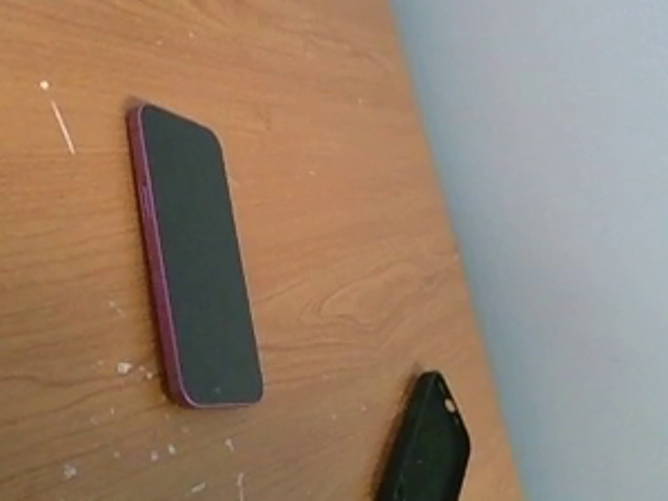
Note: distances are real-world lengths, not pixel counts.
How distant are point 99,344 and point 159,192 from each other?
8.6 cm

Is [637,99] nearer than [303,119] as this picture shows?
No

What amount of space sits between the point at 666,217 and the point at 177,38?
481mm

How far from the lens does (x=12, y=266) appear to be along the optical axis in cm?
31.6

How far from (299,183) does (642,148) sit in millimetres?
360

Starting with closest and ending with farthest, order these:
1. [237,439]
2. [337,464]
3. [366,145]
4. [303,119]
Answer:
[237,439] → [337,464] → [303,119] → [366,145]

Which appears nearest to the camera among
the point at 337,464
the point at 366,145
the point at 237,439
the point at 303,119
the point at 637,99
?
the point at 237,439

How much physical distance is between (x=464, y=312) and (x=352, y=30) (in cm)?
25.9

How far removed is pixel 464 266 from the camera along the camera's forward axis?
2.756 ft

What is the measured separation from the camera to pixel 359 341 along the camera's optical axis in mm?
575

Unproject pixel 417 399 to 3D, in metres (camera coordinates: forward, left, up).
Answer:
(0.620, -0.056, -0.104)

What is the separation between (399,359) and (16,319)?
14.24 inches

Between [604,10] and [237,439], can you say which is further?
[604,10]

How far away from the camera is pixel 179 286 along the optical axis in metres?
0.40

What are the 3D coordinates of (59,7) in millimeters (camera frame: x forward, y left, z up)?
(380, 123, 109)

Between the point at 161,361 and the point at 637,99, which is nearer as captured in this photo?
the point at 161,361

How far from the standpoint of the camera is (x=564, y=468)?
0.82 m

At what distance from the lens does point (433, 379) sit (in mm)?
652

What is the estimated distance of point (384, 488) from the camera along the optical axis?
543mm

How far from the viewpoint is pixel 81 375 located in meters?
0.33

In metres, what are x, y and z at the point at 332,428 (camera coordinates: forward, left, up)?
(0.512, 0.002, -0.104)

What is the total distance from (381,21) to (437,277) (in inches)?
9.07

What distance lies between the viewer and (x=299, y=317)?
0.51m
